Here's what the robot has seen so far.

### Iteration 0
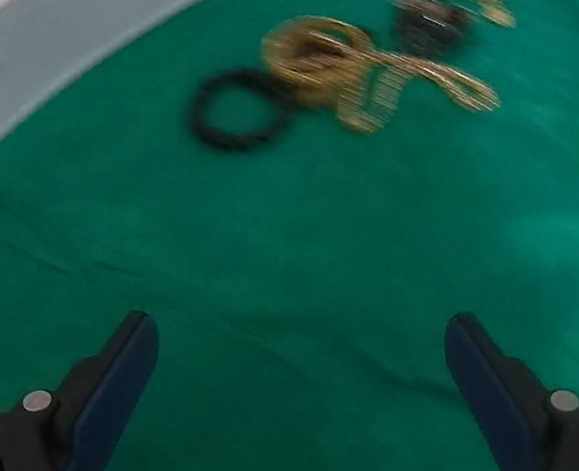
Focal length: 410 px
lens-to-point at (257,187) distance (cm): 21.4

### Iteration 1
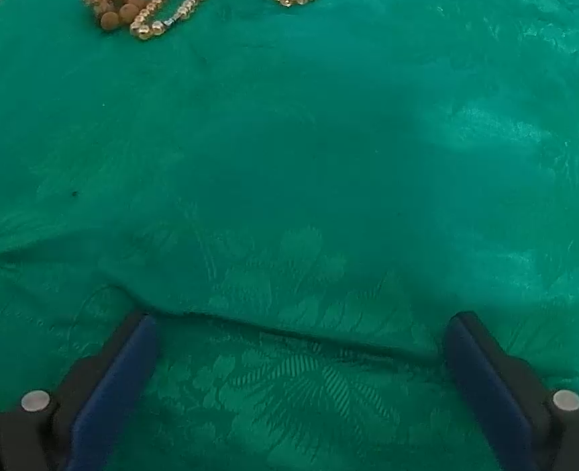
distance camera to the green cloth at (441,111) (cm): 15.9
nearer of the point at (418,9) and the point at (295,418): point at (295,418)
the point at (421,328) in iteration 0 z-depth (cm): 16.2
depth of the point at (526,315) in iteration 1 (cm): 11.7
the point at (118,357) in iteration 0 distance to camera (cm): 9.0
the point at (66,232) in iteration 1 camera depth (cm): 13.5
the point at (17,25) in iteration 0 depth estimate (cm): 24.8
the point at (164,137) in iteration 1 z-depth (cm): 15.6
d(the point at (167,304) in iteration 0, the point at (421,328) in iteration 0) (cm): 11.1
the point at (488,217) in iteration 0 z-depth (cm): 18.7
